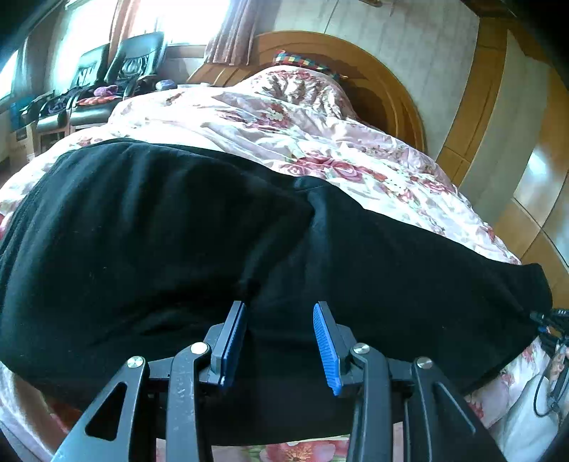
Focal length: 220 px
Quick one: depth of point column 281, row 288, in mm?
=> Roughly 139 mm.
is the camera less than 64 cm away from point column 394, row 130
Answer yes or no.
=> No.
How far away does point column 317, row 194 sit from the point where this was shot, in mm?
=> Roughly 206 mm.
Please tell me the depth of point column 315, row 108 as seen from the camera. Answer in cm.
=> Roughly 104.6 cm.
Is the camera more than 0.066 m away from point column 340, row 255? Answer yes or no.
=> Yes.
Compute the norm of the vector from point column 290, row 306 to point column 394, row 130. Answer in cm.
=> Roughly 206.2 cm.
